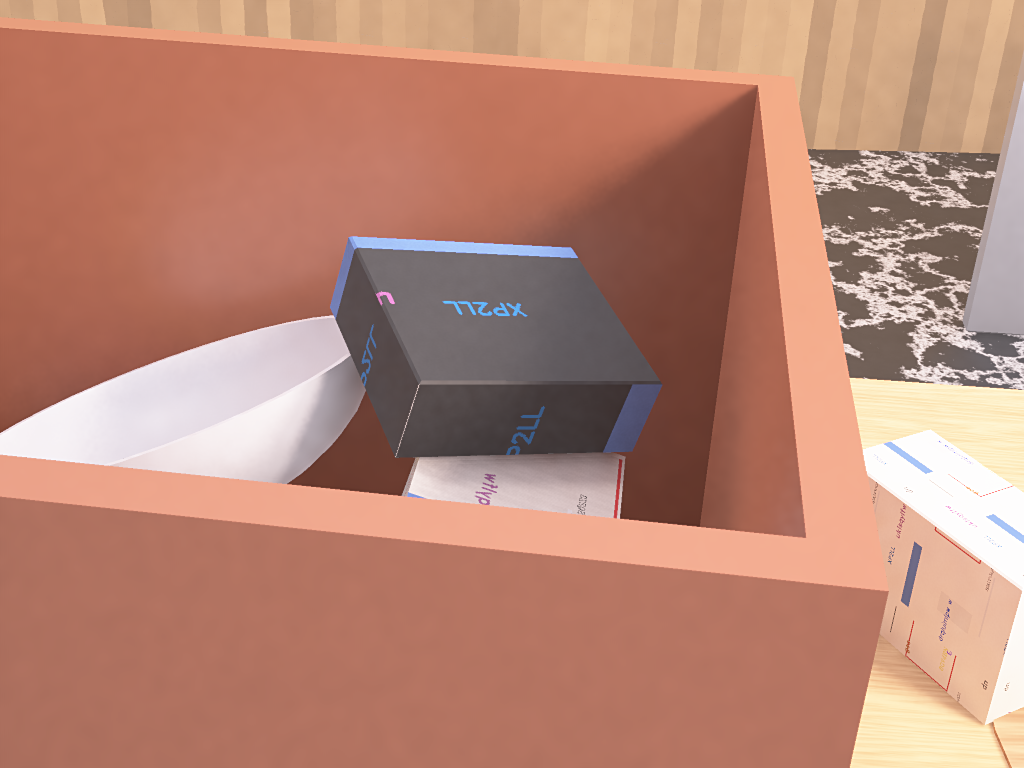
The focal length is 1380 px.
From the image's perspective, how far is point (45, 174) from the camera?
0.54 meters

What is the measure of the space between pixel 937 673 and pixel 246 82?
35.0cm

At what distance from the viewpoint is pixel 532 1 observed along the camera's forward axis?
2.88 m

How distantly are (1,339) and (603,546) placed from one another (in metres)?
0.41

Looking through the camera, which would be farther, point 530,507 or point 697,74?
point 697,74

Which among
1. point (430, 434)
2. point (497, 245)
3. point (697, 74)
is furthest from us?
point (697, 74)

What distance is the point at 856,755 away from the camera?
1.671 feet

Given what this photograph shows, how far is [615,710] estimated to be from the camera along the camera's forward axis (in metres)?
0.26

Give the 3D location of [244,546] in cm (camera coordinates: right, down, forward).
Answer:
(-4.9, 2.9, 25.0)

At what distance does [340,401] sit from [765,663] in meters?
0.22

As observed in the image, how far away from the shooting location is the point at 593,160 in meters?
0.51

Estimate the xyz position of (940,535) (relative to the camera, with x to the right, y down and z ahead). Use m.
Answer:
(0.163, 0.058, 0.525)

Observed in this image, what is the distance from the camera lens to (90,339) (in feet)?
1.88

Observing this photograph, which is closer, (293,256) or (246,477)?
(246,477)

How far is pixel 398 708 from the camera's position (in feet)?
0.87

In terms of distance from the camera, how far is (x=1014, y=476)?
67.9 cm

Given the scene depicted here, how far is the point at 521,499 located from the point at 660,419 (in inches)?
6.24
